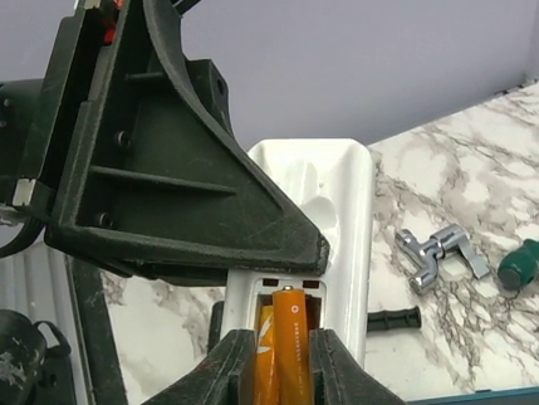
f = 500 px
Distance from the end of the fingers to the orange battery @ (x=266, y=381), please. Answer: 0.015 m
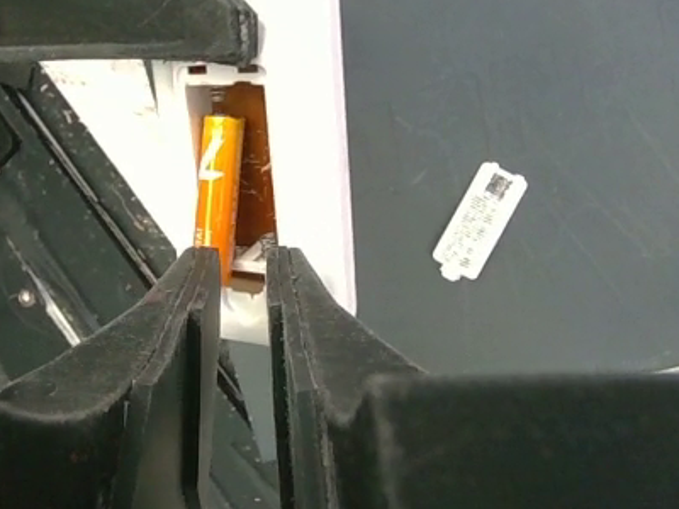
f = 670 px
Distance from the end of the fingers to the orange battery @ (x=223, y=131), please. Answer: 0.033 m
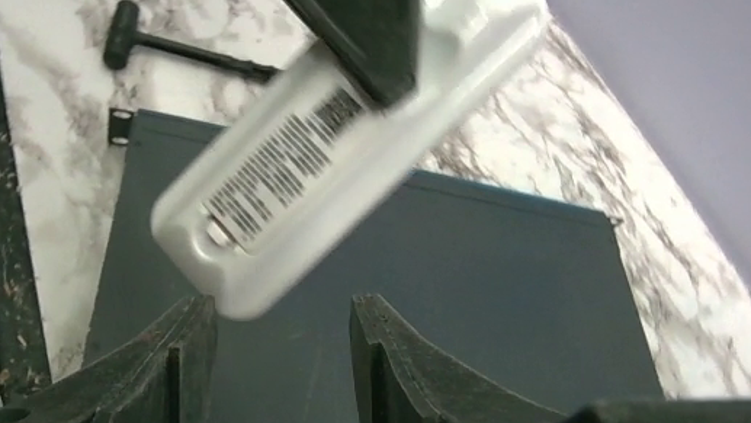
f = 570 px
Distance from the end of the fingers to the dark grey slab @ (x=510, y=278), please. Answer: 0.362 m
